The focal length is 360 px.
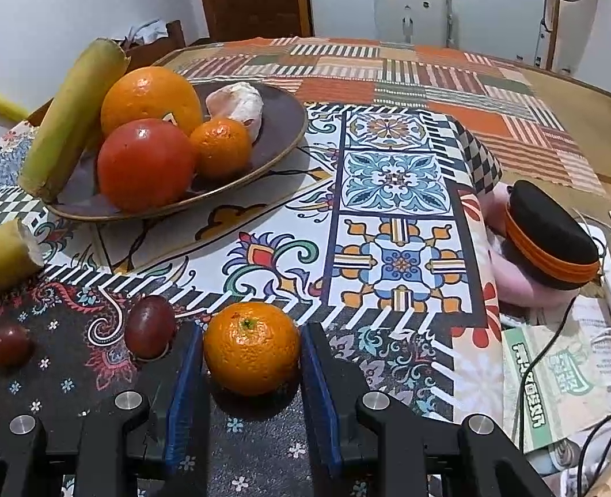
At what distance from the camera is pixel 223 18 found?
233.9 centimetres

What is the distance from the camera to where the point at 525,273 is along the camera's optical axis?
334 mm

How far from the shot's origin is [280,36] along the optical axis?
2.376 meters

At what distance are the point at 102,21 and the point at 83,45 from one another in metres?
0.224

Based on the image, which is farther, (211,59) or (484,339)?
(211,59)

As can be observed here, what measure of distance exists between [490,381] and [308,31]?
2142 mm

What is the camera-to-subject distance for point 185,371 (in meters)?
0.086

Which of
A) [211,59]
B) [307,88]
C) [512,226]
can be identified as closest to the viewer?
[512,226]

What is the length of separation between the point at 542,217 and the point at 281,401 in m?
0.325

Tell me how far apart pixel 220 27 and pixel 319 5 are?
43.09 inches

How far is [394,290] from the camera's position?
0.155 meters

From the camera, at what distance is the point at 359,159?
0.230 meters

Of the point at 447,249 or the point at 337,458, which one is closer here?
the point at 337,458

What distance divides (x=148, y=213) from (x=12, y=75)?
60.56 inches

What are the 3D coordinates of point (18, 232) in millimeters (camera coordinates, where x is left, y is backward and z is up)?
(155, -148, 9)

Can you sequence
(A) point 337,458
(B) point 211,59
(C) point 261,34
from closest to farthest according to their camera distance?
(A) point 337,458
(B) point 211,59
(C) point 261,34

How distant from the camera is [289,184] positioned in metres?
0.212

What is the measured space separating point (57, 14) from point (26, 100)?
1.581 ft

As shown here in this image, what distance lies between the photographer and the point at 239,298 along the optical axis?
0.155m

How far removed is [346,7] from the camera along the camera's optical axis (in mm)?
1683

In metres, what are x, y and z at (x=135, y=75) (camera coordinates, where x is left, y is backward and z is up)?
(0.097, -0.176, 0.104)

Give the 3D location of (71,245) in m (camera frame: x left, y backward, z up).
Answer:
(0.140, -0.182, 0.002)

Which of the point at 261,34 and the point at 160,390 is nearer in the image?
the point at 160,390
